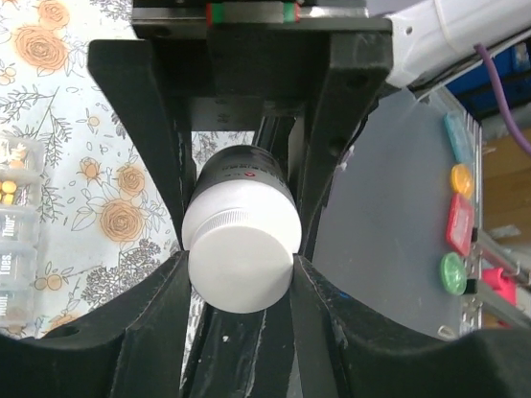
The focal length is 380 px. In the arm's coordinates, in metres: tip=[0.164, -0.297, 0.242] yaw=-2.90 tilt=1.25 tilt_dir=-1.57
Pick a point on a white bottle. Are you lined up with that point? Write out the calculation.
White bottle: at (242, 223)
Spot straight below the gripper: (241, 262)
Offset right in the image ≈ -0.014 m
Offset up in the image ≈ 0.009 m
Image right, in the arm's axes = (cos(yaw), sin(yaw)) = (cos(-2.90), sin(-2.90)) = (-0.971, -0.239)
Image up, in the arm's axes = (-sin(yaw), cos(yaw)) = (0.239, -0.971)
Move = offset right * image right + offset up * image up = -0.014 * (-0.971, -0.239) + 0.009 * (0.239, -0.971) = (0.016, -0.005) m
Target = tip + move = (0.164, -0.297) + (0.016, -0.005) = (0.180, -0.302) m
Distance to move = sqrt(0.016^2 + (-0.005)^2) = 0.017 m
Lined up (within 0.02 m)? 0.017 < 0.02, so yes
